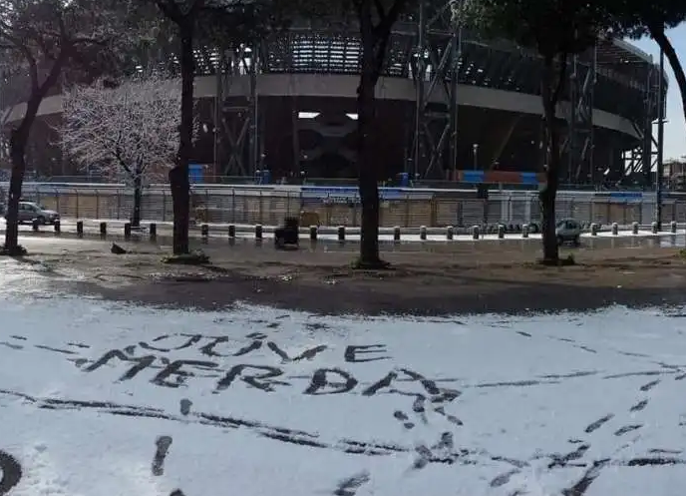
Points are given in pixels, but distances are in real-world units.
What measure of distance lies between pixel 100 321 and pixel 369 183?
8225 millimetres

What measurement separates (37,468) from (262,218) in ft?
131

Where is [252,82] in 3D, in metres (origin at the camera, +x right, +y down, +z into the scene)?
(-6.95, -12.75, 55.55)

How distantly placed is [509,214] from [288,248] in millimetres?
20972

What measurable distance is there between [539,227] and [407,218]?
7.60 meters

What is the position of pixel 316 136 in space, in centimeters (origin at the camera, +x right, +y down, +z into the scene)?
(-246, -1040, 6710)

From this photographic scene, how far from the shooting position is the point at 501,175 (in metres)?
61.6

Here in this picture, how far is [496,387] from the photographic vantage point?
20.0 ft

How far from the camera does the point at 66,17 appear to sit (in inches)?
738

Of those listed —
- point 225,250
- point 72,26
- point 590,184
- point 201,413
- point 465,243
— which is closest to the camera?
point 201,413

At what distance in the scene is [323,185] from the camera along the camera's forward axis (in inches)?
1992

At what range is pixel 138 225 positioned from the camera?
39.0m

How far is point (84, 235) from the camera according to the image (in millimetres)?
32206

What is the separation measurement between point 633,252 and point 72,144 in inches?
1415

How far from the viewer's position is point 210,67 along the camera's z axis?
58652mm

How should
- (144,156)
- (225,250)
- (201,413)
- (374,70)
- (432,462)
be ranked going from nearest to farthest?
1. (432,462)
2. (201,413)
3. (374,70)
4. (225,250)
5. (144,156)

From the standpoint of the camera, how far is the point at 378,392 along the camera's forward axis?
6.03 metres

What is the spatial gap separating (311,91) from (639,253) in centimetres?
3738

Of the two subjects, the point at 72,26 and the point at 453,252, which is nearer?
the point at 72,26

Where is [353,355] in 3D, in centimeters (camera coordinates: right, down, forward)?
(10, 107, 721)

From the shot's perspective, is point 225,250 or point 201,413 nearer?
point 201,413

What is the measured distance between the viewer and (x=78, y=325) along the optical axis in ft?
27.1

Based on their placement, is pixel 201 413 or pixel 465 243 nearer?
pixel 201 413
